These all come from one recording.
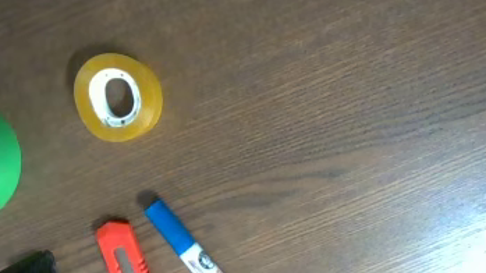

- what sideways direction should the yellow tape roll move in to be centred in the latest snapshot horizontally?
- Right.
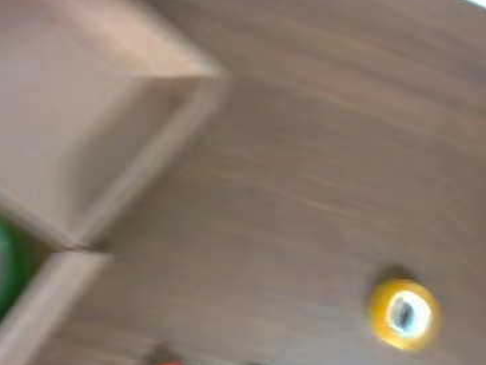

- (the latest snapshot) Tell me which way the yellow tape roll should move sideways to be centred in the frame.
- Left.
